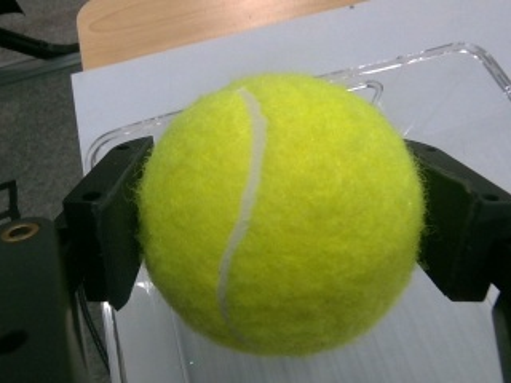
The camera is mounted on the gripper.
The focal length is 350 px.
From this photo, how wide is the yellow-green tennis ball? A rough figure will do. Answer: 7 cm
